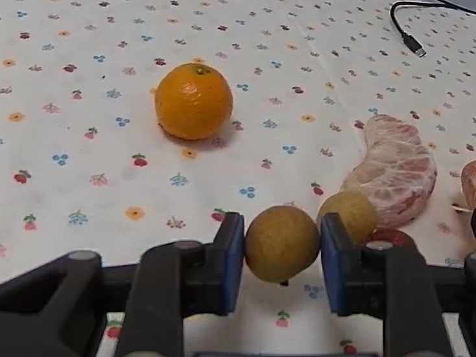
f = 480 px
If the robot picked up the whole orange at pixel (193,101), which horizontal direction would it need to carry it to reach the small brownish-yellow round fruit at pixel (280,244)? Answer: Right
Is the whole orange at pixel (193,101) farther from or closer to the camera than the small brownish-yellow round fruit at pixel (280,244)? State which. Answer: Farther
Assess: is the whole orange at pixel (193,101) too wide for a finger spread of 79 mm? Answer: No
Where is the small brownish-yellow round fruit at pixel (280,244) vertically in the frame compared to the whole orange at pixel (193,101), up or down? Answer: Down
